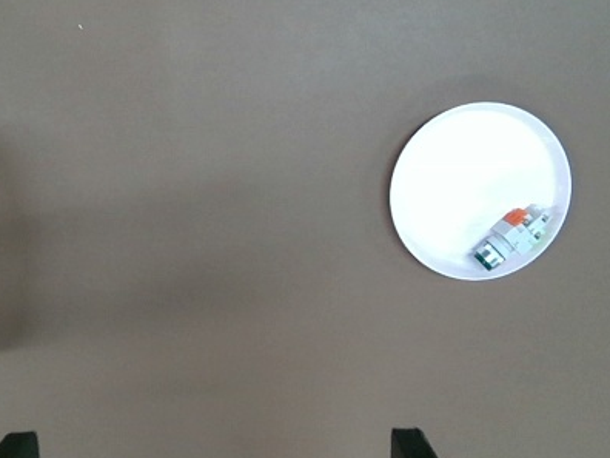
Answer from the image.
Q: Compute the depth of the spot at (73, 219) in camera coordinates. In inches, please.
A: Roughly 24.7 inches.
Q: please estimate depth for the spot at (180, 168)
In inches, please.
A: Roughly 24.5 inches.
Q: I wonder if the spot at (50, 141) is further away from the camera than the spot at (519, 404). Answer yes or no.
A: No.
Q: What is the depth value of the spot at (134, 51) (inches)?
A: Roughly 23.4 inches.
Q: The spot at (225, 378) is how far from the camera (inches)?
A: Roughly 26.6 inches.
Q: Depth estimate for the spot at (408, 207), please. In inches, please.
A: Roughly 25.2 inches.
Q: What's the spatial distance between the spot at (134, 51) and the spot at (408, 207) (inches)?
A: Roughly 12.9 inches.
